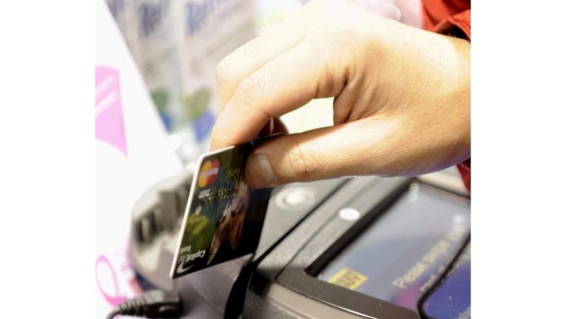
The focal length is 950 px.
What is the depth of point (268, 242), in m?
0.451
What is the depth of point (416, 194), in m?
0.510
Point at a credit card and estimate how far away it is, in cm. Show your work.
Location: (220, 212)
Edge pixels: (198, 270), (246, 143)
Size in pixels = sqrt((246 - 198)**2 + (270 - 143)**2) = 136 px
Physical size ~ 5.6 cm
Distance = focal length * physical size / size in pixels = 950 * 5.6 / 136 = 39.1 cm
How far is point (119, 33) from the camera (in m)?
0.590
